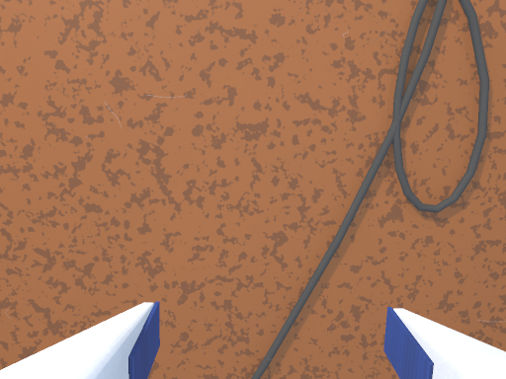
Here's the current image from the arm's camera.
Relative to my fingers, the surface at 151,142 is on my left.
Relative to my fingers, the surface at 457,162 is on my right.
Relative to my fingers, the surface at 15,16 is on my left.
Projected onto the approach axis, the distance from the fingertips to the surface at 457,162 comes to 3.3 inches.
